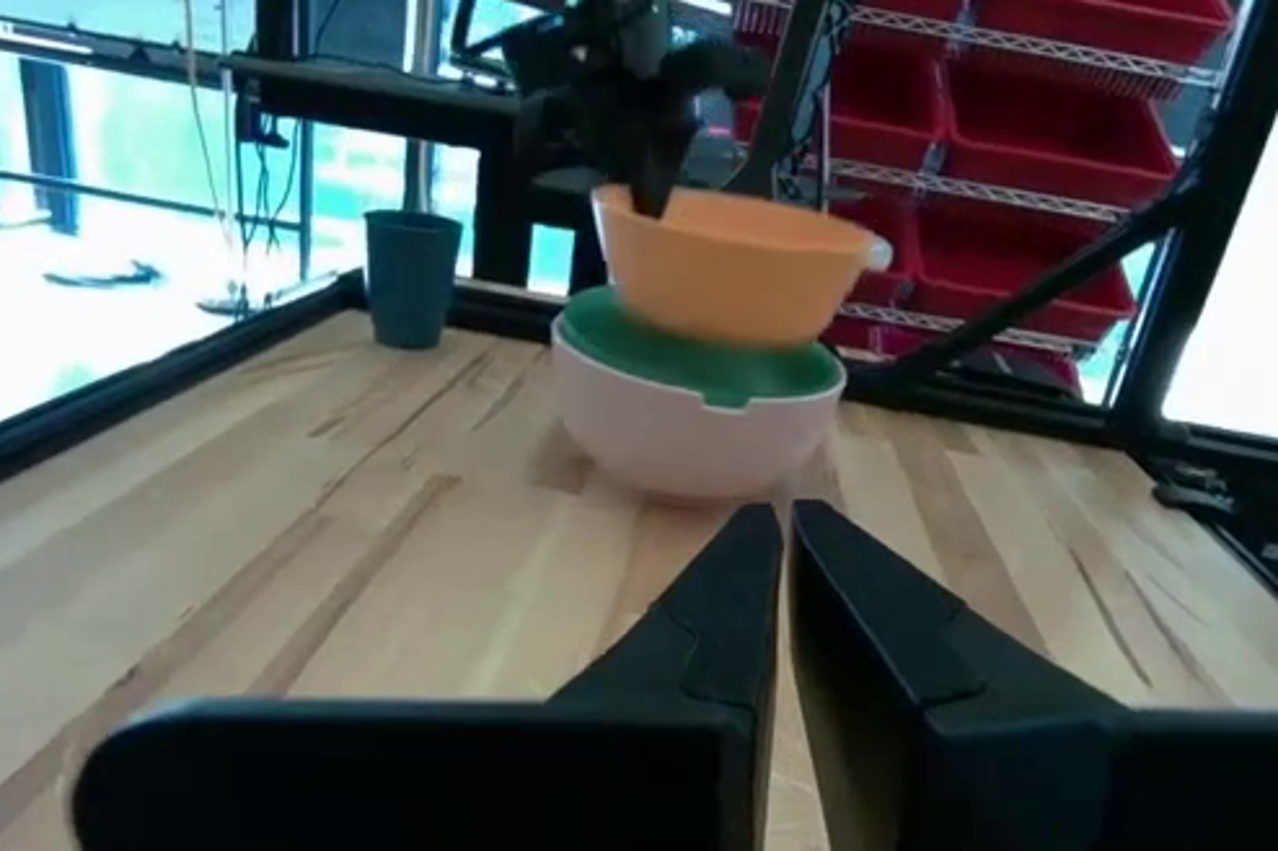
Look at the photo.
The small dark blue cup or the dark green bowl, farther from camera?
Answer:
the small dark blue cup
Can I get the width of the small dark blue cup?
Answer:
7 centimetres
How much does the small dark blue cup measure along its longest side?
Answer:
11 centimetres
